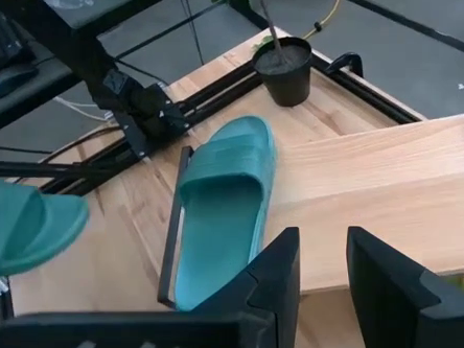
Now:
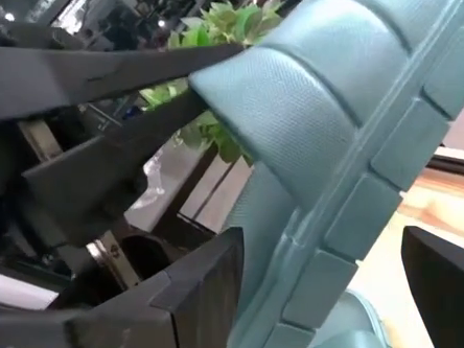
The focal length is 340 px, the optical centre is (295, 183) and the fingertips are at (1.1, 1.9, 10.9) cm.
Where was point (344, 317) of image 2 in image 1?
[250, 128]
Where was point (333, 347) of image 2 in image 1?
[236, 141]
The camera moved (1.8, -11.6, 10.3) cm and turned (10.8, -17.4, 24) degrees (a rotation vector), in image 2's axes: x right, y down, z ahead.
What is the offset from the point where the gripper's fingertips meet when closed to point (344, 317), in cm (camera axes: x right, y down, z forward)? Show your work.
Match in image 1: (250, 128)
Lens distortion: small
Without the rotation = (250, 128) rotated by (-10.8, 17.4, -24) degrees = (346, 193)
Disparity in y = 193 - 317 = -124 px
Pixels from centre = 193 - 183 = 10 px
Depth = (focal length * move down - pixels from centre * move ahead) / disparity = (340 * (-11.6) - 10 * 10.3) / (-124) = (-3944 - 103) / (-124) = -4047 / (-124) = 32.6 cm
Right of the camera = (x - centre x) * depth / focal length = (344 - 295) * 32.6 / 340 = 4.7 cm
Down from the camera = (y - centre y) * depth / focal length = (317 - 183) * 32.6 / 340 = 12.8 cm
Offset = (right, down, depth) - fingertips = (4.7, 12.8, 32.6) - (1.1, 1.9, 10.9) = (3.6, 10.9, 21.7) cm
Between the fingers? no
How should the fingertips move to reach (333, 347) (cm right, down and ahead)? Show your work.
Match in image 1: (236, 141)
Lens distortion: small
Without the rotation = (236, 141) rotated by (-10.8, 17.4, -24) degrees = (339, 210)
Disparity in y = 210 - 347 = -137 px
Pixels from centre = 210 - 183 = 27 px
Depth = (focal length * move down - pixels from centre * move ahead) / disparity = (340 * (-11.6) - 27 * 10.3) / (-137) = (-3944 - 278.1) / (-137) = -4222.1 / (-137) = 30.8 cm
Right of the camera: about 3.5 cm
Down from the camera: about 15.0 cm
Offset = (right, down, depth) - fingertips = (3.5, 15.0, 30.8) - (1.1, 1.9, 10.9) = (2.4, 13.1, 19.9) cm
Between the fingers? no
